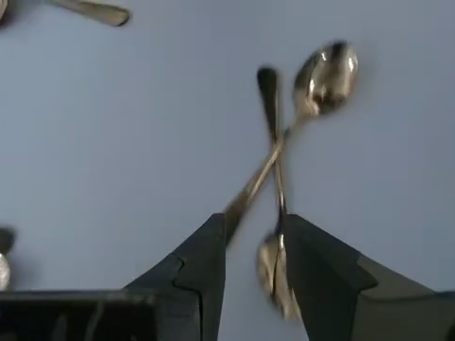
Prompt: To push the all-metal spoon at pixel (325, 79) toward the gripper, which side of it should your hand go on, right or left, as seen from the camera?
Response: right

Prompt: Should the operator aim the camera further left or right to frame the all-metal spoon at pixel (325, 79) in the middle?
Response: right

